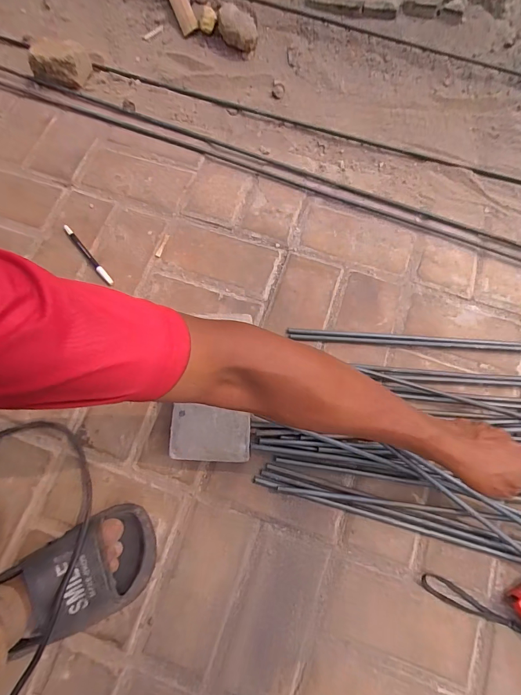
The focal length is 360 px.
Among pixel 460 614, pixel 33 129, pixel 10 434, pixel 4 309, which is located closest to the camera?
pixel 4 309

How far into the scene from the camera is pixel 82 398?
0.23 meters

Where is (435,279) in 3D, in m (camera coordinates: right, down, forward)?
(0.293, -0.113, 0.601)

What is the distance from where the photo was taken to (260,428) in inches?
20.95

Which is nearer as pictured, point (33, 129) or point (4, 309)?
point (4, 309)

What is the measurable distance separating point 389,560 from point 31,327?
519 mm

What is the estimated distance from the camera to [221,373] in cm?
26.9

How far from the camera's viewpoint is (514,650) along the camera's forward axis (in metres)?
0.46

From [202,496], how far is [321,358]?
1.070 ft

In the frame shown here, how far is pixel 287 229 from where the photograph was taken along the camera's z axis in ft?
2.08

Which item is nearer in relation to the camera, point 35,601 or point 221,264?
point 35,601

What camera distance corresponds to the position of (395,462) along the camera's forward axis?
50.7cm

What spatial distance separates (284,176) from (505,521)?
65.3 centimetres

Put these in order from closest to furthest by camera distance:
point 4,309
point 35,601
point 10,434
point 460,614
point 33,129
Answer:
point 4,309
point 35,601
point 460,614
point 10,434
point 33,129

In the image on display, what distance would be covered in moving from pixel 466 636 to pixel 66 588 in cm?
50.8

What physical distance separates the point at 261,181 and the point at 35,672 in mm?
808

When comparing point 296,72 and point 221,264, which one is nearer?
point 221,264

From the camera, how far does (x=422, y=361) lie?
22.39 inches

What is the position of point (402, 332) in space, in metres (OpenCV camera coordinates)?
(0.230, -0.024, 0.581)

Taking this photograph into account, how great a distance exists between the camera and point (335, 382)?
0.29 metres

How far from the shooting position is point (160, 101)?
73.5 centimetres

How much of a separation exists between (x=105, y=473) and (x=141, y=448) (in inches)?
2.40

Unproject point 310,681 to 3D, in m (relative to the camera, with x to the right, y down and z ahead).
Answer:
(0.063, 0.423, 0.453)
